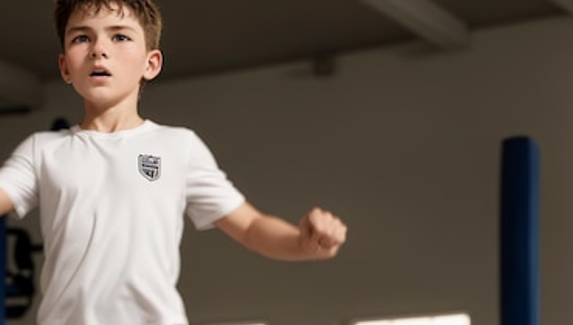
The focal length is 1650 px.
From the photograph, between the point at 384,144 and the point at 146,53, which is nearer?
the point at 146,53

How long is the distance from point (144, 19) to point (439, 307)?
1172cm

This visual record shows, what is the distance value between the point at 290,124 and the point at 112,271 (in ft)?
42.5

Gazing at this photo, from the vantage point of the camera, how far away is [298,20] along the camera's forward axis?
49.7 ft

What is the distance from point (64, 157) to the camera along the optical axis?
3271 millimetres

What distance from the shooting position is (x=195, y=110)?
1678cm

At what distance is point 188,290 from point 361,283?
6.52 feet

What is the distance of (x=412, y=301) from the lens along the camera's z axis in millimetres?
14970

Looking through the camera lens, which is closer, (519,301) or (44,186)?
(44,186)

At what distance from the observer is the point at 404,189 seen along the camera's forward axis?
15.2 meters

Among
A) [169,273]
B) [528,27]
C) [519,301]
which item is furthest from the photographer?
[528,27]

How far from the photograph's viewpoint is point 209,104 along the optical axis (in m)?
16.7

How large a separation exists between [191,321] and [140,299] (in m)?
13.2

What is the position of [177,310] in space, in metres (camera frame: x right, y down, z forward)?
(-0.21, 0.29, 3.21)

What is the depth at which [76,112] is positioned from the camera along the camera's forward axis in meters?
17.4

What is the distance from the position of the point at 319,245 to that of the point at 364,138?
12409 millimetres

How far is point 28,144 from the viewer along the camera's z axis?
3312 millimetres

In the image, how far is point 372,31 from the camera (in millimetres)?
15451

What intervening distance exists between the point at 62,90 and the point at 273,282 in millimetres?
3353

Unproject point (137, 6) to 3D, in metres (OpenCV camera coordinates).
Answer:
(-0.30, -0.31, 3.32)

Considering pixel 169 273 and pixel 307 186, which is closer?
pixel 169 273

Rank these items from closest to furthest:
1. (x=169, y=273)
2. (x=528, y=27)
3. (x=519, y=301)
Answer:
(x=169, y=273) < (x=519, y=301) < (x=528, y=27)

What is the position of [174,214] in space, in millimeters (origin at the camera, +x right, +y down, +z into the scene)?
(-223, 103, 3267)
